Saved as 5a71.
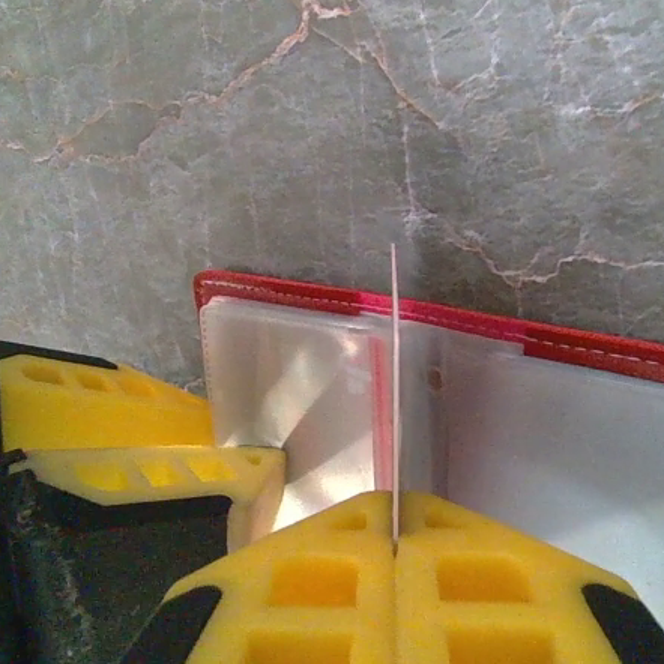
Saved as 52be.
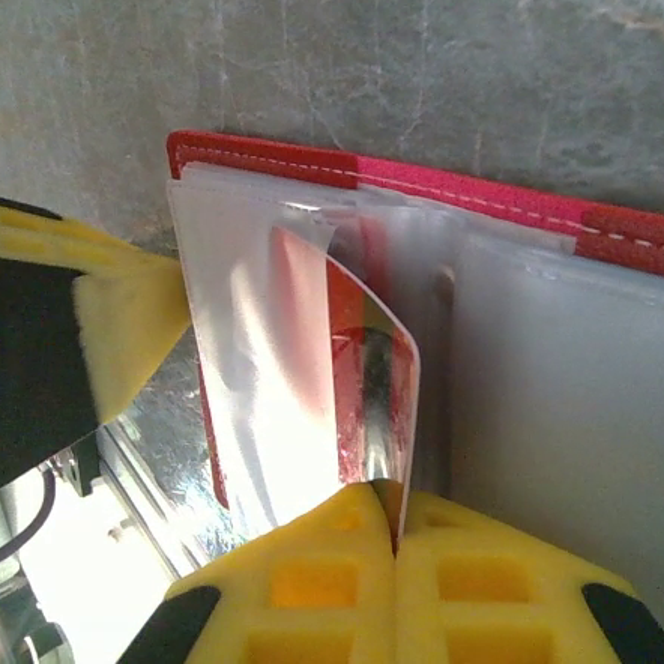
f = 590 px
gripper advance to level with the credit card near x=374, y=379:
20 millimetres
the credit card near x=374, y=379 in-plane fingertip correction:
5 millimetres to the left, then 13 millimetres up
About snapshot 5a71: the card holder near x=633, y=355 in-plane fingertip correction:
40 millimetres to the right, then 19 millimetres up
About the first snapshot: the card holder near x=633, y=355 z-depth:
101 millimetres
